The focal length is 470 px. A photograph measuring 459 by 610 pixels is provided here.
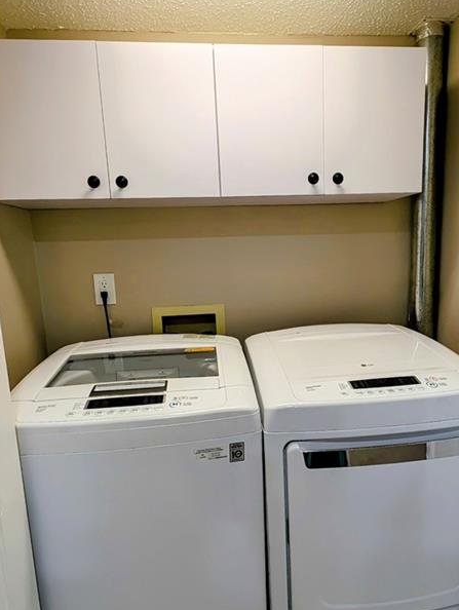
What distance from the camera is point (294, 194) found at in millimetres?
1650

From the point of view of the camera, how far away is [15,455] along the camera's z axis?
1.17m

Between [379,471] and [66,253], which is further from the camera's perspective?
[66,253]

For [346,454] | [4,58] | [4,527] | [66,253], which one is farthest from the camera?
[66,253]

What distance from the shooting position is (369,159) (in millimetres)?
1639

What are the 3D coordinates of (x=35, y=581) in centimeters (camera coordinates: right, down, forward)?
(-49, 72, 124)

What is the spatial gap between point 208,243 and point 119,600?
4.21 ft

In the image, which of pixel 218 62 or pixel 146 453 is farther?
pixel 218 62

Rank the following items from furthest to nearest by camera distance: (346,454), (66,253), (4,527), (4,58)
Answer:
1. (66,253)
2. (4,58)
3. (346,454)
4. (4,527)

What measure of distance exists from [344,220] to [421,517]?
120cm

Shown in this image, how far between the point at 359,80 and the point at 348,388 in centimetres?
104

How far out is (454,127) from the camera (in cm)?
179

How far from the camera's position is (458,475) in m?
1.30

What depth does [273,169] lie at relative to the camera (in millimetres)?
1620

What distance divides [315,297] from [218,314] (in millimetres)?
432

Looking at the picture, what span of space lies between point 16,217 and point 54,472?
3.30 ft

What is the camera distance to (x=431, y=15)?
5.74ft

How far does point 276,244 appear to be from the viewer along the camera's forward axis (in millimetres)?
1997

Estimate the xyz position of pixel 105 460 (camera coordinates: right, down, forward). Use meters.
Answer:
(-0.31, 0.40, 1.21)

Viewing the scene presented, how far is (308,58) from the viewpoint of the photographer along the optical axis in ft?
5.19

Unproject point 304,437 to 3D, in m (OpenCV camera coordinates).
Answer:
(0.21, 0.37, 1.28)

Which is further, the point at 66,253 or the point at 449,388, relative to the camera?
the point at 66,253

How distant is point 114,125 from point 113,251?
538 mm
